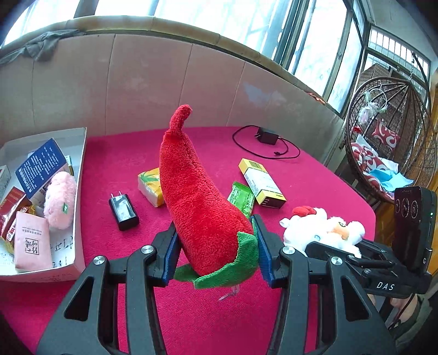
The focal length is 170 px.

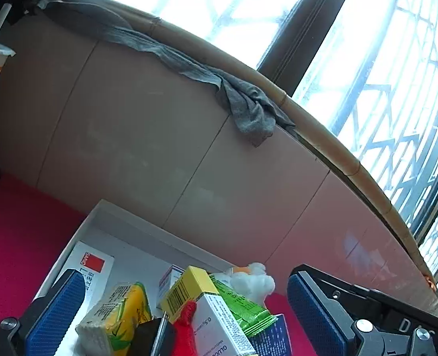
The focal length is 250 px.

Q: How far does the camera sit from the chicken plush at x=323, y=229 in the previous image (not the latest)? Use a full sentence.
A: From where the picture was taken, the chicken plush at x=323, y=229 in the previous image (not the latest) is about 144 millimeters away.
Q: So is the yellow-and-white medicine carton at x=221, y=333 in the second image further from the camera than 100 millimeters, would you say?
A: Yes
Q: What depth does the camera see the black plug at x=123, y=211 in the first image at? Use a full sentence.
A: Measured from the camera, the black plug at x=123, y=211 in the first image is 184 millimeters away.
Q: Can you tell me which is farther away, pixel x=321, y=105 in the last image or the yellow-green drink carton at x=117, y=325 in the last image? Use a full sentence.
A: From the camera's viewpoint, the farther of pixel x=321, y=105 in the last image and the yellow-green drink carton at x=117, y=325 in the last image is pixel x=321, y=105 in the last image.
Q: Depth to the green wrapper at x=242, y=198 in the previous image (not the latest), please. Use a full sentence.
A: The green wrapper at x=242, y=198 in the previous image (not the latest) sits 277 millimeters from the camera.
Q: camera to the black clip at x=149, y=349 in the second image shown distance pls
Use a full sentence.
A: The distance from the camera to the black clip at x=149, y=349 in the second image shown comes out to 125 millimeters.
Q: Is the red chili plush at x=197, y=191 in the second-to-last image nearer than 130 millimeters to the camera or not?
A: Yes
